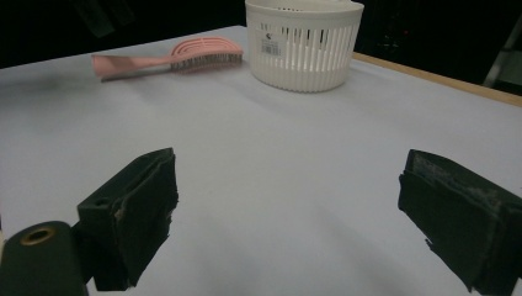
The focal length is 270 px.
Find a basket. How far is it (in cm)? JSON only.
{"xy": [302, 42], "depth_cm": 31.8}
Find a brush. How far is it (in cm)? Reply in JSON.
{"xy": [166, 58], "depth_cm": 40.4}
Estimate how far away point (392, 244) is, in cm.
17.9
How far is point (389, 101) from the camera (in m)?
0.343
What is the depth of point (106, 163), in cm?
24.8
